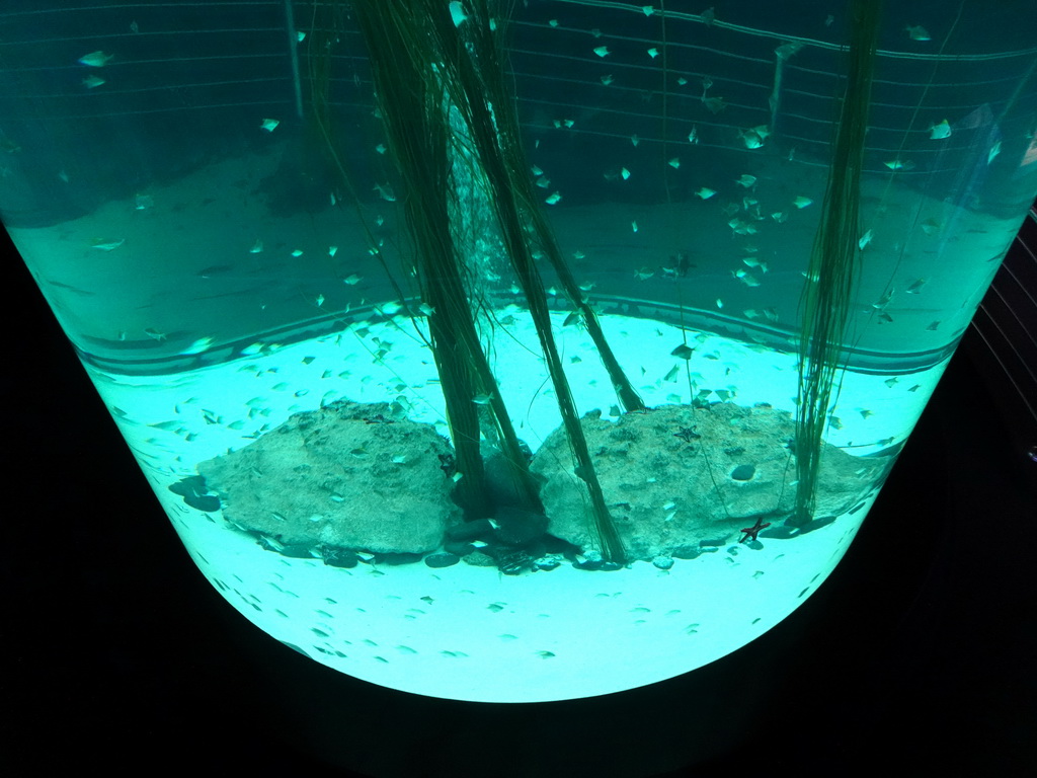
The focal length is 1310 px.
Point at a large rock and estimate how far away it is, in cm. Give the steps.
Pixel: (690, 477)
Opposite edges: (544, 486), (886, 465)
Apparent span = √((886 − 544)² + (486 − 465)²) = 343 px
Real span ≈ 120.0 cm
Distance from the camera = focal length × real span / apparent span = 1310 × 120.0 / 343 = 458.3 cm
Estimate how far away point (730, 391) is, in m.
4.48
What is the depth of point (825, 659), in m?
5.29
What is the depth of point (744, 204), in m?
4.32
